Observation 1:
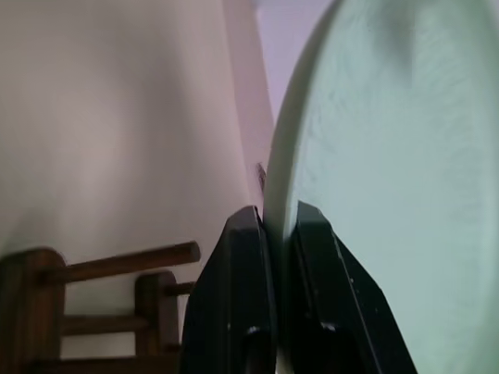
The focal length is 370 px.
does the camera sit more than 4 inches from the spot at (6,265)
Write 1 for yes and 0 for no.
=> 1
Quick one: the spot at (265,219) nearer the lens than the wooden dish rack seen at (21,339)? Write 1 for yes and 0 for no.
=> 1
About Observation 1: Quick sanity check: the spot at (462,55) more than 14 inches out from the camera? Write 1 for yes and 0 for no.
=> 0
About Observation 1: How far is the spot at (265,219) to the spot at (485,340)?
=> About 6.2 inches.
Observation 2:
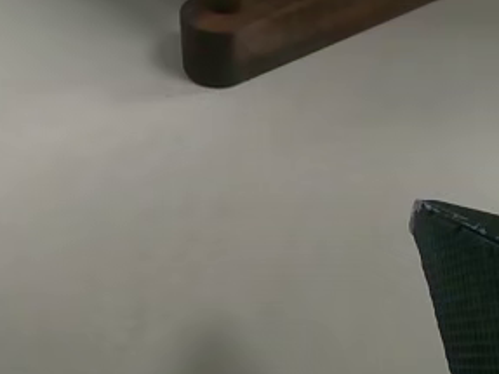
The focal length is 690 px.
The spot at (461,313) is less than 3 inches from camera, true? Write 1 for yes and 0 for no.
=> 0
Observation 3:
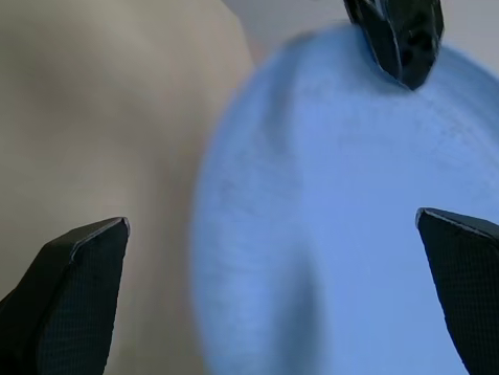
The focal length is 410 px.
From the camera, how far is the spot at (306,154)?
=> I'd say 6.3 inches.
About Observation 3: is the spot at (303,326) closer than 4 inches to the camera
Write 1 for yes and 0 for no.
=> 0
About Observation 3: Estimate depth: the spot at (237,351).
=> Approximately 4.9 inches.
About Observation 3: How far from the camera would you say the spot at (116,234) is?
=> Depth: 3.6 inches.
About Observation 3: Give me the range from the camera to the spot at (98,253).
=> I'd estimate 3.1 inches.
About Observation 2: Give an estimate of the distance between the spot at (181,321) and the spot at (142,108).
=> Around 2.9 inches, point to point.
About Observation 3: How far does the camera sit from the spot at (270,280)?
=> I'd estimate 5.2 inches.
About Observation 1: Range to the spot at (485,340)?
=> Roughly 6.8 inches.
